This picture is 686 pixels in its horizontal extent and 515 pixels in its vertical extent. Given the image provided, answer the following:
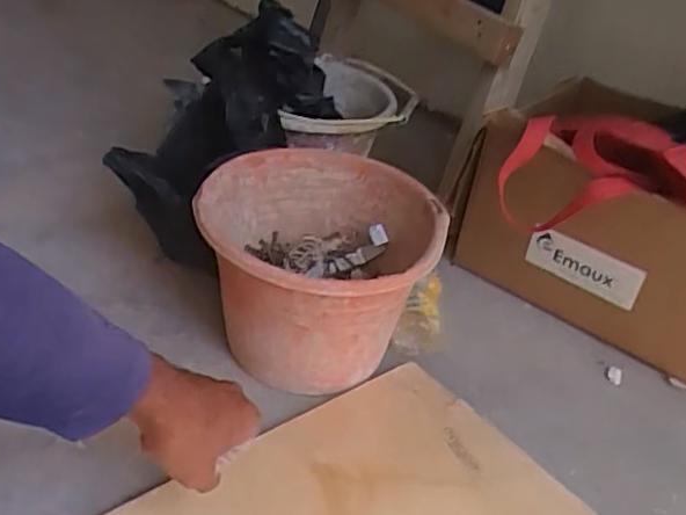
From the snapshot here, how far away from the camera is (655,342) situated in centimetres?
90.1

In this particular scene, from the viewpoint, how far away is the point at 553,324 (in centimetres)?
95.7

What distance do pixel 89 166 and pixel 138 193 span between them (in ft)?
0.946

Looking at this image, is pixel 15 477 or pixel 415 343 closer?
pixel 15 477

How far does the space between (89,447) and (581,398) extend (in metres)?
0.560

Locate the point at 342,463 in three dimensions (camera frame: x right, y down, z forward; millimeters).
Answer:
(-1, 201, 689)

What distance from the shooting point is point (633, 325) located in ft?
2.988

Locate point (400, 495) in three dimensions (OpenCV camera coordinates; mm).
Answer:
(55, 227, 676)

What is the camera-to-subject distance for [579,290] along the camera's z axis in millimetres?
931

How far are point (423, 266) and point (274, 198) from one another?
0.257 m

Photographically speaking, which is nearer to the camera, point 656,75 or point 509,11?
point 509,11

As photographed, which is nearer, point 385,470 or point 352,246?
point 385,470

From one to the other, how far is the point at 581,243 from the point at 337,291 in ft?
1.271

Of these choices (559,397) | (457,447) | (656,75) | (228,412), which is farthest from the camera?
(656,75)

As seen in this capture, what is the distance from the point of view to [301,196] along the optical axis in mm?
886

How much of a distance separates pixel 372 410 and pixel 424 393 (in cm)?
7.5

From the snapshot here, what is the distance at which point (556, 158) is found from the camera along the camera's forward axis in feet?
2.848

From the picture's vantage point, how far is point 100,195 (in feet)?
3.584

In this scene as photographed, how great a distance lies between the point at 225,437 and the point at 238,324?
8.18 inches

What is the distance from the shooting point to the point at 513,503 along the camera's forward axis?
0.692 meters

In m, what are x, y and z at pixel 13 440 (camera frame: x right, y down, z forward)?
(-0.321, 0.178, 0.675)

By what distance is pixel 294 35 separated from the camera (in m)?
0.956

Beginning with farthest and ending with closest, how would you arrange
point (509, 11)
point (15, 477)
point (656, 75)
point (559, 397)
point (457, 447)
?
point (656, 75) > point (509, 11) > point (559, 397) > point (457, 447) > point (15, 477)
